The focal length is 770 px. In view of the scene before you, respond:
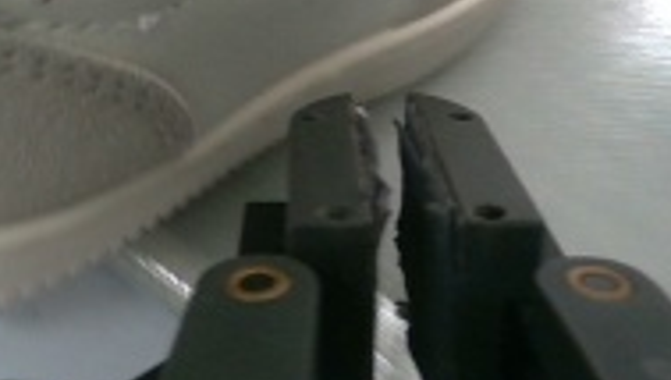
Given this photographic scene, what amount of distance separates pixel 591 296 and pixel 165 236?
6.0 centimetres

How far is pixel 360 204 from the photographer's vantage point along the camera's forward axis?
0.258 feet

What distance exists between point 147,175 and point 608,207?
93mm

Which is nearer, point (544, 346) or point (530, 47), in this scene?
point (544, 346)

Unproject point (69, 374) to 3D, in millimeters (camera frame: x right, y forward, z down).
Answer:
(-39, 114, 27)

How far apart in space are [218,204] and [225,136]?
2.1cm

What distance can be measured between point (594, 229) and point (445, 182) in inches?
2.74

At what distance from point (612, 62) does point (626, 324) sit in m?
0.112

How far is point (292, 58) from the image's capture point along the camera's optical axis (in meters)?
0.095

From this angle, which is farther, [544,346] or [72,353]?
[72,353]

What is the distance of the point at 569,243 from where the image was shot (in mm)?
140

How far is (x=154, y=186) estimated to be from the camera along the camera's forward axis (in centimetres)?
8.9

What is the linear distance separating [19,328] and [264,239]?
0.175ft

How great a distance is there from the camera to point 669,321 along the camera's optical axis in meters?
0.066

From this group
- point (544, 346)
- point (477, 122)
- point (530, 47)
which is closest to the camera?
point (544, 346)

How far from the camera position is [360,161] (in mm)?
86

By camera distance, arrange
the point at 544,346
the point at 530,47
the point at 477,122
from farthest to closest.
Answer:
the point at 530,47, the point at 477,122, the point at 544,346

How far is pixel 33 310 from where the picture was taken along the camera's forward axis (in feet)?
0.382

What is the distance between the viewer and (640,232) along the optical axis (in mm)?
145

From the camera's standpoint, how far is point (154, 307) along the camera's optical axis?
0.377ft

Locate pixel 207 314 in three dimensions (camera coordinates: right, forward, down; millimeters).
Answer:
(-11, 66, 10)

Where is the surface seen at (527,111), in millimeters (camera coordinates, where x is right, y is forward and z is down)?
(38, 152, -16)
